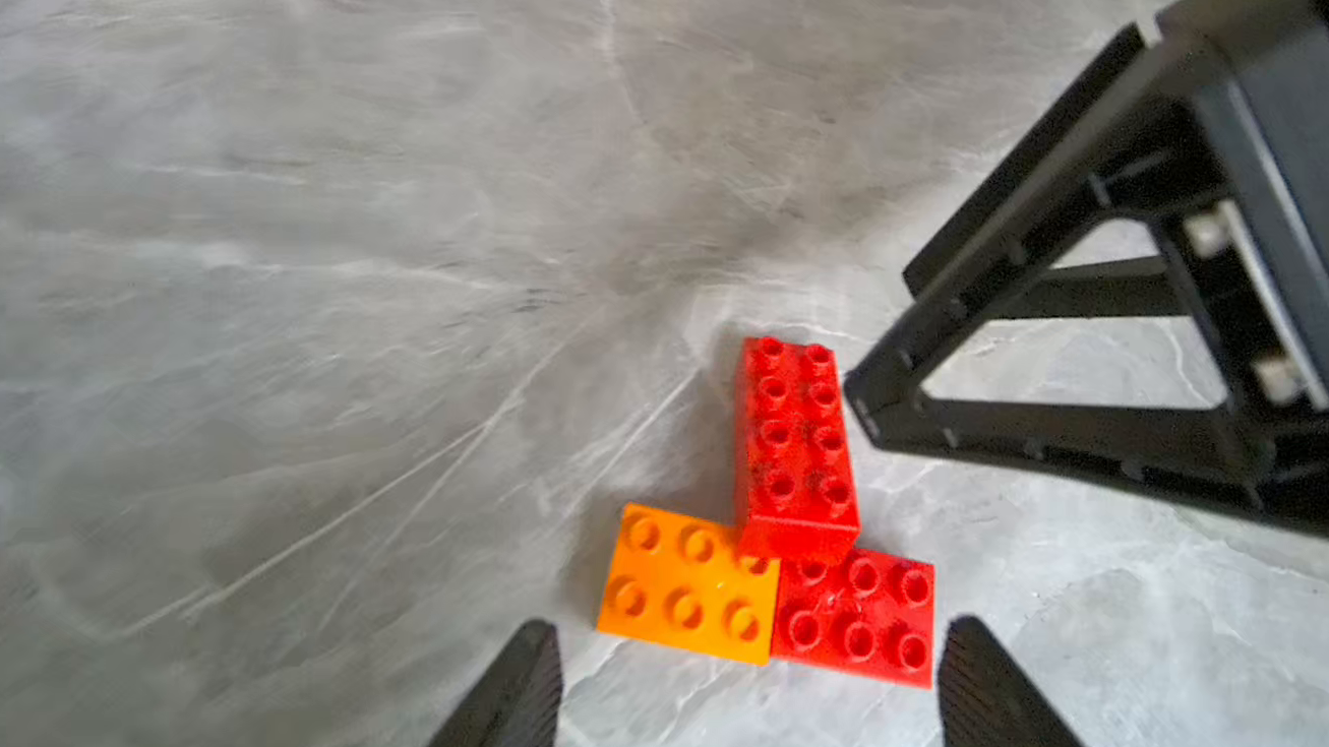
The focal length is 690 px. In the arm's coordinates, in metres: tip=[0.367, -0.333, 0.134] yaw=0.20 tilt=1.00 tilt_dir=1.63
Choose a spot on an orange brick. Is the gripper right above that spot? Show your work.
Orange brick: at (689, 596)
Going straight down, the gripper lands at: (664, 675)
Offset right in the image ≈ 0.004 m
Offset up in the image ≈ 0.018 m
Image right, in the arm's axes = (cos(yaw), sin(yaw)) = (cos(0.20), sin(0.20)) = (0.980, 0.199)
Image up, in the arm's axes = (-sin(yaw), cos(yaw)) = (-0.199, 0.980)
Move = offset right × image right + offset up × image up = 0.004 × (0.980, 0.199) + 0.018 × (-0.199, 0.980) = (0.000, 0.018) m
Target = tip + move = (0.367, -0.333) + (0.000, 0.018) = (0.367, -0.315) m
Distance to move = √(0.000² + 0.018²) = 0.018 m
Lined up (within 0.02 m)? 0.018 < 0.02, so yes
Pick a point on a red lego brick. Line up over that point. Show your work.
Red lego brick: at (798, 519)
Going straight down, the gripper lands at: (664, 675)
Offset right in the image ≈ 0.030 m
Offset up in the image ≈ 0.035 m
Image right, in the arm's axes = (cos(yaw), sin(yaw)) = (cos(0.20), sin(0.20)) = (0.980, 0.199)
Image up, in the arm's axes = (-sin(yaw), cos(yaw)) = (-0.199, 0.980)
Move = offset right × image right + offset up × image up = 0.030 × (0.980, 0.199) + 0.035 × (-0.199, 0.980) = (0.022, 0.040) m
Target = tip + move = (0.367, -0.333) + (0.022, 0.040) = (0.389, -0.293) m
Distance to move = √(0.022² + 0.040²) = 0.046 m
Lined up before moving (within 0.02 m)? 0.046 ≥ 0.02, so no
